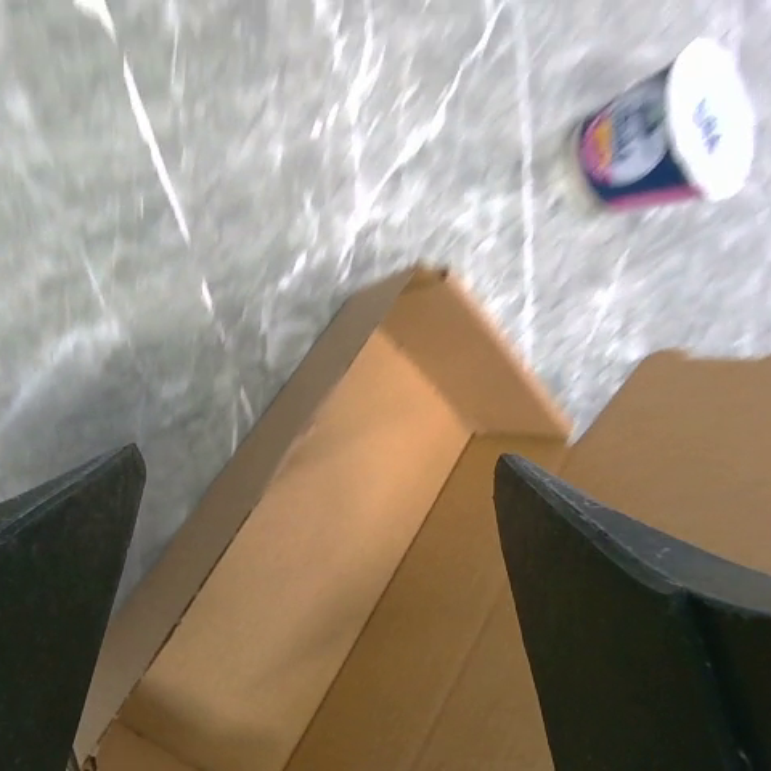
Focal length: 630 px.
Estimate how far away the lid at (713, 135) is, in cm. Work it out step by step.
Physical size: about 7.5 cm
Endpoints: (698, 39), (724, 197)
Size in pixels = sqrt((724 - 698)^2 + (197 - 39)^2) = 160 px
Depth = focal length * physical size / size in pixels = 630 * 7.5 / 160 = 29.5 cm
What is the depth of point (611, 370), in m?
0.352
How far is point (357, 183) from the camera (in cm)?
26.2
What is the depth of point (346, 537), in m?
0.252
